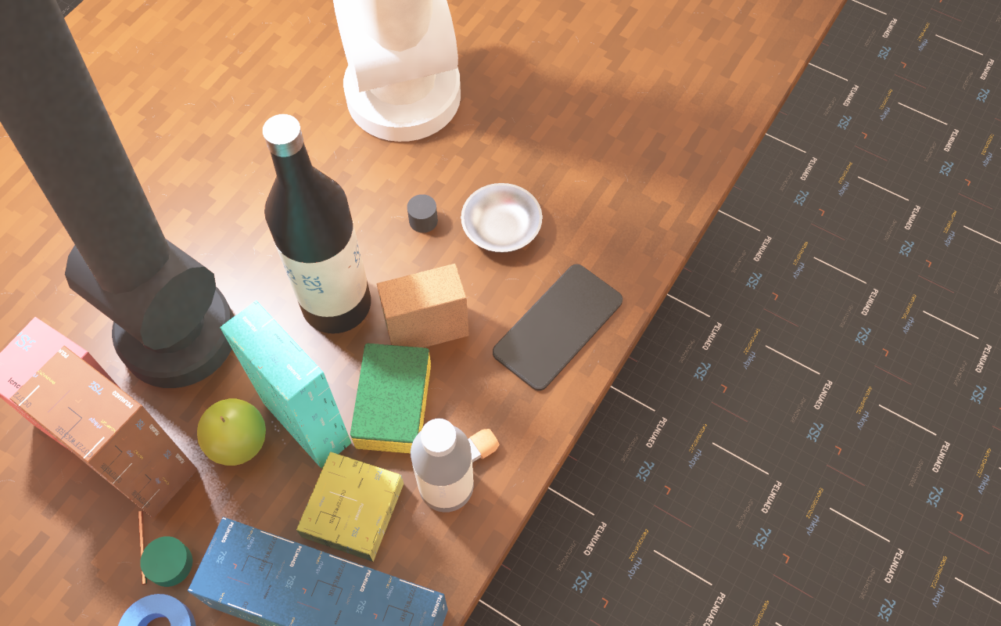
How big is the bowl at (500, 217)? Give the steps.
Physical span ≈ 8.9 cm
Opposite edges: (461, 217), (541, 217)
Span in the image = 541 - 461 = 80 px
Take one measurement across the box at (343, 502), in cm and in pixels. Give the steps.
Physical span ≈ 7.9 cm
Opposite edges: (313, 491), (388, 520)
Span in the image = sqrt((388 - 313)^2 + (520 - 491)^2) = 80 px
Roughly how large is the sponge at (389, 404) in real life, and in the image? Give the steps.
Physical span ≈ 10.6 cm
Opposite edges: (383, 450), (397, 345)
Span in the image = sqrt((397 - 383)^2 + (450 - 345)^2) = 106 px
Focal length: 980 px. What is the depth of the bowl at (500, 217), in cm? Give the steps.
Distance from the camera = focal length * physical span / span in the image = 980 * 8.9 / 80 = 109.0 cm
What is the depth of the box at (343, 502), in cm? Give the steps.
Distance from the camera = focal length * physical span / span in the image = 980 * 7.9 / 80 = 96.8 cm
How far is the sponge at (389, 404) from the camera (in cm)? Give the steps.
Distance from the camera = focal length * physical span / span in the image = 980 * 10.6 / 106 = 98.0 cm
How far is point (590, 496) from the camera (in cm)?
160.0
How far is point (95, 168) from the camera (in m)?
0.743
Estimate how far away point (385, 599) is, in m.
0.842
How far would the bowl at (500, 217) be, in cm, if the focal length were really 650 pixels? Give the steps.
Distance from the camera = focal length * physical span / span in the image = 650 * 8.9 / 80 = 72.3 cm
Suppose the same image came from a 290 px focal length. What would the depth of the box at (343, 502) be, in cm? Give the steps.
Distance from the camera = focal length * physical span / span in the image = 290 * 7.9 / 80 = 28.6 cm
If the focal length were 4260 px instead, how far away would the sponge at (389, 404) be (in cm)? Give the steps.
Distance from the camera = focal length * physical span / span in the image = 4260 * 10.6 / 106 = 426.0 cm
